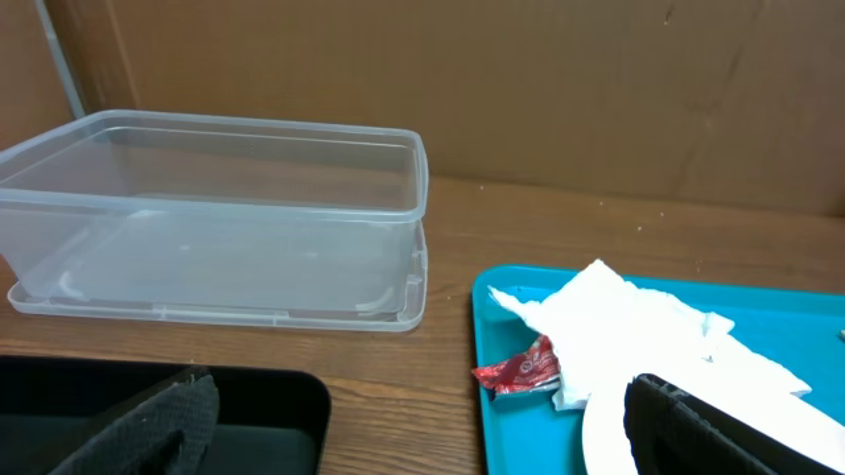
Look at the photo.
- lateral correction for the white napkin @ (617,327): Right
- end effector to the white napkin axial: 19.9cm
- the teal tray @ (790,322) L-R distance from jaws: Right 33.4cm
